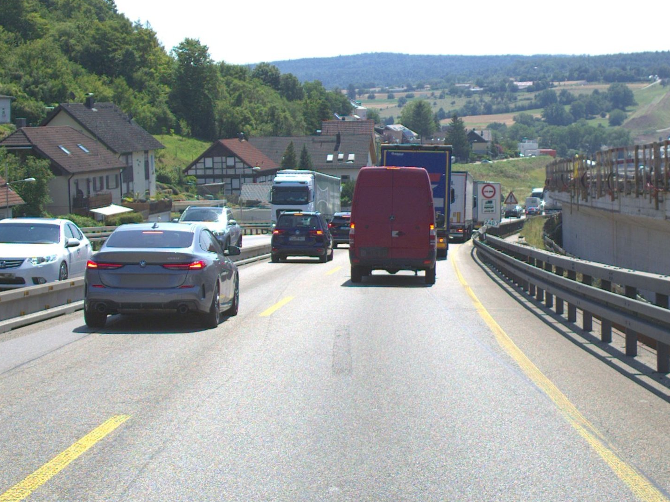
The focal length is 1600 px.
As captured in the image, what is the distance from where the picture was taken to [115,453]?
1030 centimetres

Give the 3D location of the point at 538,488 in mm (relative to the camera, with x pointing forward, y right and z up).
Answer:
(9182, 1172, -1357)

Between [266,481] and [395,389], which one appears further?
[395,389]

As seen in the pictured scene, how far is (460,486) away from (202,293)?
11.6 metres

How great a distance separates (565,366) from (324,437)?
6208 millimetres

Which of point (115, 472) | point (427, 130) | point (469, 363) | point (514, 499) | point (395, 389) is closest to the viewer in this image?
point (514, 499)

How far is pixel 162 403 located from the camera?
42.9 feet

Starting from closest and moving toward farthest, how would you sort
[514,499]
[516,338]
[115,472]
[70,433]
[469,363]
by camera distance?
[514,499] → [115,472] → [70,433] → [469,363] → [516,338]

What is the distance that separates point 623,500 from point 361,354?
9.11 meters

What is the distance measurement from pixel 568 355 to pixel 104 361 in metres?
5.23

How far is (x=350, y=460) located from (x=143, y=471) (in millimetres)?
1322

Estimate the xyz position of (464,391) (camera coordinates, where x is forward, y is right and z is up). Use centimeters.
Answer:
(1426, 115, -125)

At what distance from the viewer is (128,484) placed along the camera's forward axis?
9120mm

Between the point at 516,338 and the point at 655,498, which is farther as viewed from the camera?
the point at 516,338

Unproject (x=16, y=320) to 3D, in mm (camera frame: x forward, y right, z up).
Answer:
(20684, -4114, -893)

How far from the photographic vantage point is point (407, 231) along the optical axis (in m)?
35.2

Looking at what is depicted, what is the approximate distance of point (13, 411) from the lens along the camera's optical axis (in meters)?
12.5

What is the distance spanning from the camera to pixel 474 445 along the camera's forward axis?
10.8 metres

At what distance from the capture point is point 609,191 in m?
65.8

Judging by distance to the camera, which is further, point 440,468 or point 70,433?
point 70,433

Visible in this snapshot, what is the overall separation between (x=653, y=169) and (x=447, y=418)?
40.5 meters

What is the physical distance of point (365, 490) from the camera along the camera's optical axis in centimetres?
896

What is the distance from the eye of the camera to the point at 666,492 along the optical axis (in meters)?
8.89
